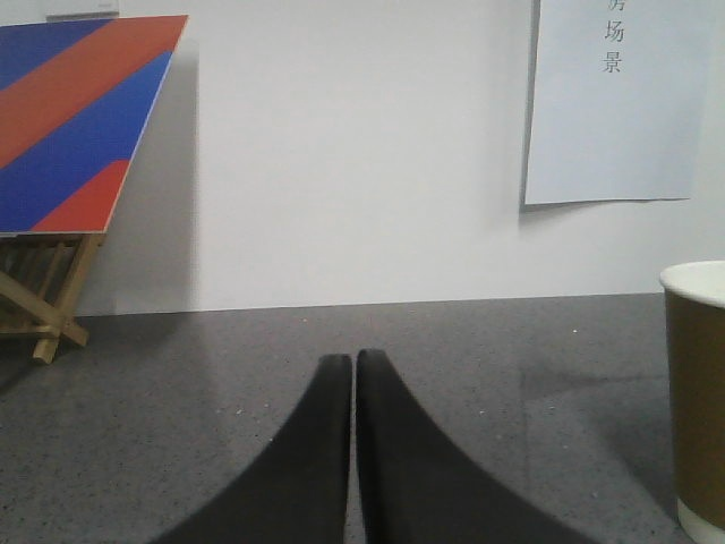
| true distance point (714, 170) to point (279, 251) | 52.7 cm |
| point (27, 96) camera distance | 51.0 cm |
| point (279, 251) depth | 70.4 cm |
